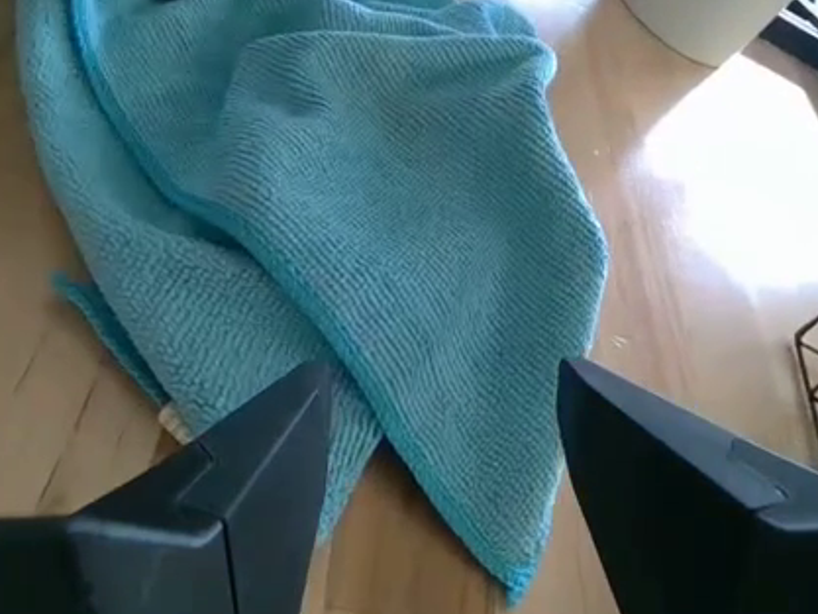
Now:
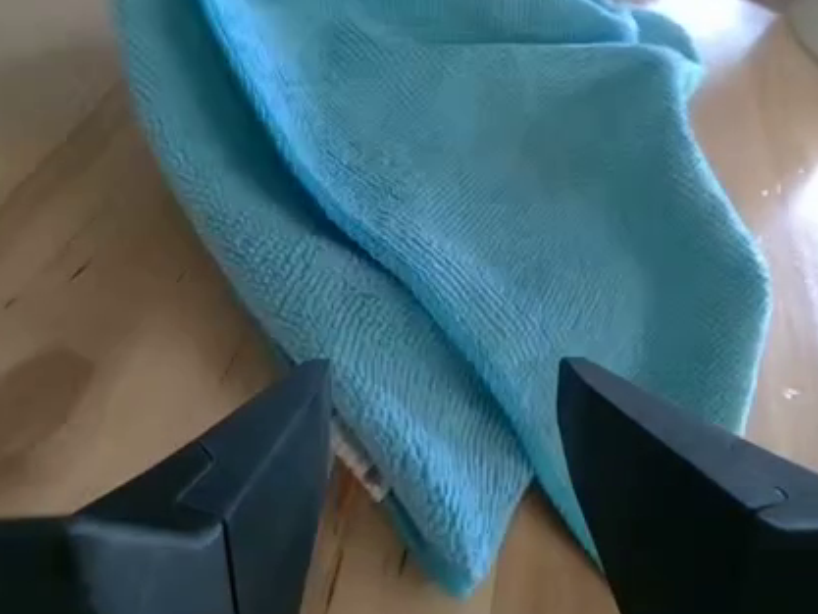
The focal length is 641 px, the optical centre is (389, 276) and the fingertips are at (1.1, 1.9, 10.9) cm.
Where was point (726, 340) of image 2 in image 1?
[571, 304]
